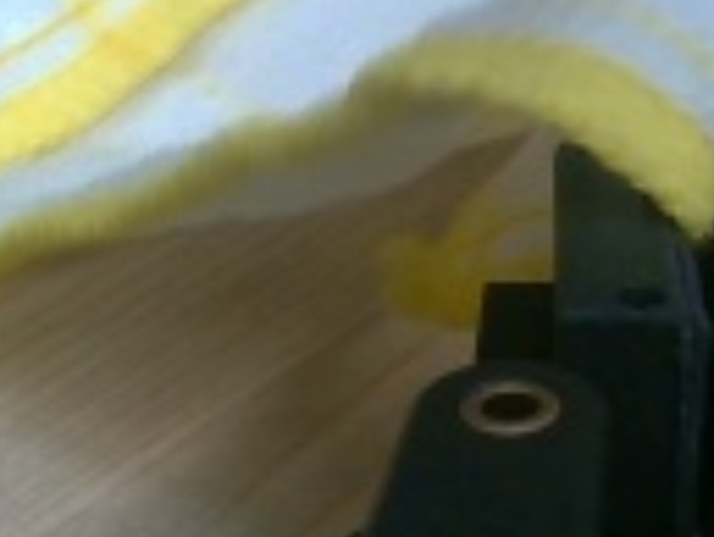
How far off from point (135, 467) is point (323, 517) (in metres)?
0.022

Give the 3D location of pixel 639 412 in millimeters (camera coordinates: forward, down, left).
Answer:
(78, 10, -19)

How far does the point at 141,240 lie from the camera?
152mm

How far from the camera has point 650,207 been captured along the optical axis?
0.301 ft

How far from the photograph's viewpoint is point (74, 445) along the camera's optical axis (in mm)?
143

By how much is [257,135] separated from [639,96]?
5.3 cm

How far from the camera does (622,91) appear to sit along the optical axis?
94 mm

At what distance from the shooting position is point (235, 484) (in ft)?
0.460

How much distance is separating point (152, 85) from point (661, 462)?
0.086 metres

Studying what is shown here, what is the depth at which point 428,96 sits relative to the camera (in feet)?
0.337

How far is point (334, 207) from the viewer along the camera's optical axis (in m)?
0.151

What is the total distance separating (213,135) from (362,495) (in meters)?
0.044

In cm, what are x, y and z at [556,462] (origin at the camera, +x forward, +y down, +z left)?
(6.8, 1.1, -1.1)

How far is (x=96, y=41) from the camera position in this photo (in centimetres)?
13.9

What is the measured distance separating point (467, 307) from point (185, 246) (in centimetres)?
3.7

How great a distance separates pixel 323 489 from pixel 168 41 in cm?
5.5

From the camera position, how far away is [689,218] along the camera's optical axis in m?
0.090

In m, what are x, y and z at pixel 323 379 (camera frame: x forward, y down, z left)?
(0.145, 0.013, 0.003)
